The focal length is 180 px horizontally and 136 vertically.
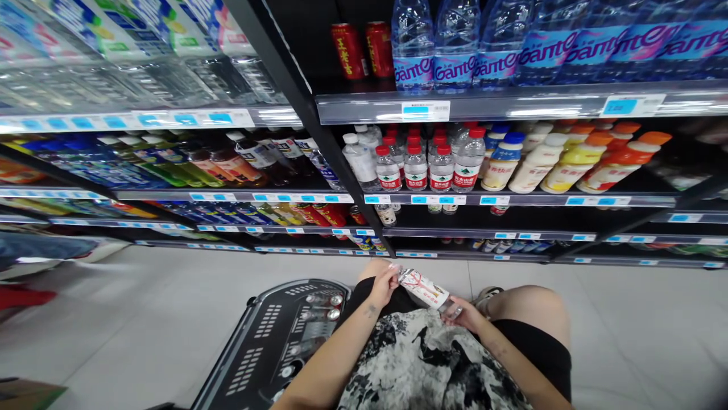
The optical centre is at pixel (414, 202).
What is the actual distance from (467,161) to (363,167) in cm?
25.0

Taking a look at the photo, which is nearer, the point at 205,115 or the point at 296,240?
the point at 205,115

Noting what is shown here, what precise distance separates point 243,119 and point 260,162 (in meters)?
0.20

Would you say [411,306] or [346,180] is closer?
[346,180]

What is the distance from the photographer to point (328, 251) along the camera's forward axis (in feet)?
3.61

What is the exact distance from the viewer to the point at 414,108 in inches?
11.78

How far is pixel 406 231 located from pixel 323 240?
688 millimetres

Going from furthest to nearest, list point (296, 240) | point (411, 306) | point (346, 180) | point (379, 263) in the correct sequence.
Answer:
point (296, 240) > point (379, 263) > point (411, 306) > point (346, 180)

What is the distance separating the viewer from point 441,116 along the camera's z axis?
11.89 inches

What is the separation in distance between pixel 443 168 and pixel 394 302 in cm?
52.6

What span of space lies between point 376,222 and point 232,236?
1.09 meters

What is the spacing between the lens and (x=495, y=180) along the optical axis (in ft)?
1.58

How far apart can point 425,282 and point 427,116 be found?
0.50 m

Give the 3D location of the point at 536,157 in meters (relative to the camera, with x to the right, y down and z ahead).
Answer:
(0.275, -0.135, 0.407)

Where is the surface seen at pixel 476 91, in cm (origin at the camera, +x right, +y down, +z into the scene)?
(10.9, -26.1, 31.9)

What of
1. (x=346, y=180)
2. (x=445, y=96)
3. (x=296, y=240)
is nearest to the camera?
(x=445, y=96)

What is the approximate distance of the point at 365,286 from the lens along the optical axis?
524 mm

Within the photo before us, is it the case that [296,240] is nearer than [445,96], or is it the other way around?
[445,96]

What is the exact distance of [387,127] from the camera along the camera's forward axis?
0.50 m

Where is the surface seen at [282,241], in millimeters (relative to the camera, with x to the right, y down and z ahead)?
(-876, 341, 1196)

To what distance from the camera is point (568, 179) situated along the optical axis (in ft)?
1.46

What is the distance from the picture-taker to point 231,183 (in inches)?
22.94

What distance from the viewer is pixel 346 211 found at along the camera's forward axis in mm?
765
